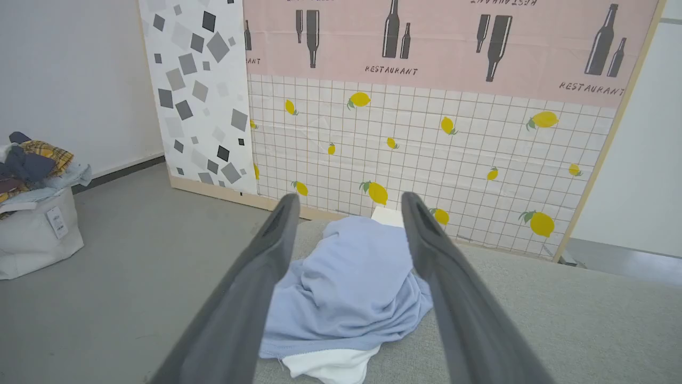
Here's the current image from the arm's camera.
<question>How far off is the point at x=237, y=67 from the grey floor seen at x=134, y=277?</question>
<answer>Straight line: 859 millimeters.</answer>
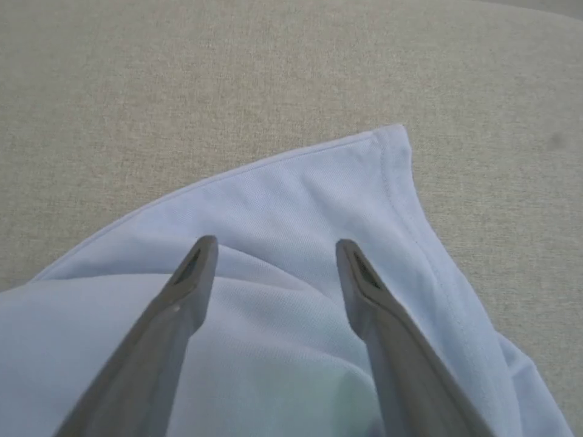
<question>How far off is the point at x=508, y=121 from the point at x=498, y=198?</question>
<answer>Straight line: 60 millimeters.</answer>
